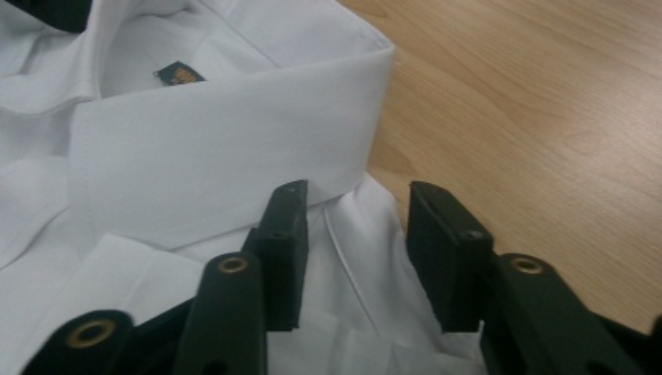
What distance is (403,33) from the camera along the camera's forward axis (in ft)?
0.537

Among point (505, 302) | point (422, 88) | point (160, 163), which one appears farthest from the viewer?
point (422, 88)

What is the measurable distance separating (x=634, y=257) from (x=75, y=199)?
172 mm

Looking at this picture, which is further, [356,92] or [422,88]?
[422,88]

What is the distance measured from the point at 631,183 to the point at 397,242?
95 millimetres

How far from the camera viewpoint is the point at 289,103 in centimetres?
8.5

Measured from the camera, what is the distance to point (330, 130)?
89 mm

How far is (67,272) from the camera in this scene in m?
0.102

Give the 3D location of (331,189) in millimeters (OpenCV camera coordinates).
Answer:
(0, 1, 94)

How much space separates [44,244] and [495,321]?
12.7cm

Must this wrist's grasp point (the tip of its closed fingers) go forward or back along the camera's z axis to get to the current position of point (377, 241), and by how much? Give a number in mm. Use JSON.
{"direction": "back", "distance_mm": 20}

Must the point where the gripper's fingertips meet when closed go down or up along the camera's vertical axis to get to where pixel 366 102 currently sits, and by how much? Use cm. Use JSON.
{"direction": "up", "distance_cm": 2.9}

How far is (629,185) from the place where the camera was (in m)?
0.121

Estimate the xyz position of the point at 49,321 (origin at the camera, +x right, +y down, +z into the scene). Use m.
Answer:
(-0.065, 0.031, 0.078)

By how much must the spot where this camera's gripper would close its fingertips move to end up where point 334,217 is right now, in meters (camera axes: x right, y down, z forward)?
(-0.008, 0.002, -0.018)

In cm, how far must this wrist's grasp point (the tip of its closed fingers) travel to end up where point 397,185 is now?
1.9

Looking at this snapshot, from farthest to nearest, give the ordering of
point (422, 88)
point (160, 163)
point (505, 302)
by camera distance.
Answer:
point (422, 88) → point (160, 163) → point (505, 302)

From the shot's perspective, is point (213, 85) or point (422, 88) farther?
point (422, 88)

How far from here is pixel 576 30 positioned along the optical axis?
0.164 meters

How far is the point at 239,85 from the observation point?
81 mm

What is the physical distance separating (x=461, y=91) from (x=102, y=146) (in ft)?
0.438

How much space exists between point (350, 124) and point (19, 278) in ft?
0.361

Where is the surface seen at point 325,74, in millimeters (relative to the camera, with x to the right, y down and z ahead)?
(-1, -28, 85)

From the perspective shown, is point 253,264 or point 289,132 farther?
point 289,132

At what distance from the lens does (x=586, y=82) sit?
14.7 centimetres

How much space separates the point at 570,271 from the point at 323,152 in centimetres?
8.6

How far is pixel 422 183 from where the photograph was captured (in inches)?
3.67
